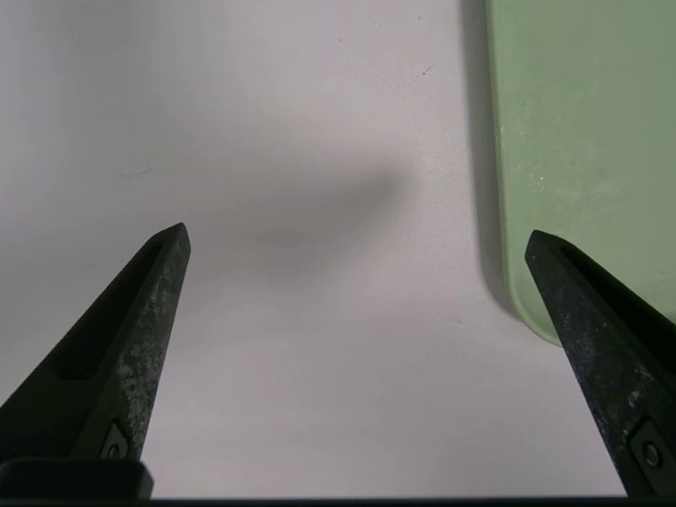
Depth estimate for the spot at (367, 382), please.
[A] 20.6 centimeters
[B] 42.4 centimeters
A
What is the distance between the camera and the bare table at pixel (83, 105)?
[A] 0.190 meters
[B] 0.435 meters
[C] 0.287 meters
A
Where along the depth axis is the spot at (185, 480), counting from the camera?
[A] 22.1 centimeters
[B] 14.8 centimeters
A
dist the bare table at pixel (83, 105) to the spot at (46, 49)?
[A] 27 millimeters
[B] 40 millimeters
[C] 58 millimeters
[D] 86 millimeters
A
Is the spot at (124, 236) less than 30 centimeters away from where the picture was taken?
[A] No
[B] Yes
B
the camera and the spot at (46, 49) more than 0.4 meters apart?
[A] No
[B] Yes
A
